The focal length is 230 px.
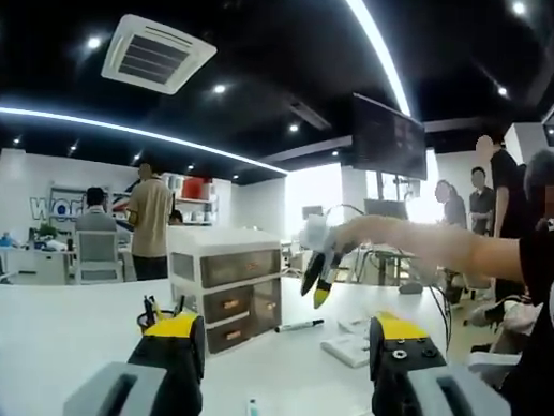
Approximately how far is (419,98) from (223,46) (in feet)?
9.195

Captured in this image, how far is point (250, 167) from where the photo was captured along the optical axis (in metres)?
5.793

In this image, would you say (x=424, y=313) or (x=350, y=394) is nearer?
(x=350, y=394)

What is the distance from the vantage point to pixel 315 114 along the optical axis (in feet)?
11.738

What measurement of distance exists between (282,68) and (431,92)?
7.164 feet

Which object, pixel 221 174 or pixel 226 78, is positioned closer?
pixel 226 78

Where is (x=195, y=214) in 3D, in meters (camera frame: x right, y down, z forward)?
(-2.107, 0.177, 5.595)

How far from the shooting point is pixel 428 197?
147.02 inches

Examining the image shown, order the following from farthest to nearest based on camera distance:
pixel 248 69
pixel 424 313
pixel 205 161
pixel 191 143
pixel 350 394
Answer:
1. pixel 205 161
2. pixel 191 143
3. pixel 248 69
4. pixel 424 313
5. pixel 350 394

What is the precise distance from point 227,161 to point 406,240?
5.436 meters

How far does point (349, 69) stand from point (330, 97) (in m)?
0.696

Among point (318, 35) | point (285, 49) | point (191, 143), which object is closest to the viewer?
point (318, 35)

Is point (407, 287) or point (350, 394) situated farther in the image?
point (407, 287)

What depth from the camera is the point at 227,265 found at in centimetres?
41.2

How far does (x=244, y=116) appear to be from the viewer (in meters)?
3.615

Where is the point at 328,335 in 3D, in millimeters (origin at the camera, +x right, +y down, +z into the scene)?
(117, 295, 457)

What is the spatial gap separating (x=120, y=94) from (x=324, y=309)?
3520 millimetres

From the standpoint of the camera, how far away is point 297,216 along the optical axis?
567.7 cm

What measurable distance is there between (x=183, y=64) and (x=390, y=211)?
2030 mm

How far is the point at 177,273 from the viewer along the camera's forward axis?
43.5 centimetres

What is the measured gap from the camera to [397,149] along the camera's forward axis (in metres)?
0.980

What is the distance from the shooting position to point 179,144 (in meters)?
4.360

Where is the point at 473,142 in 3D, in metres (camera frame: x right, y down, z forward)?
(3.986, -1.379, 3.176)
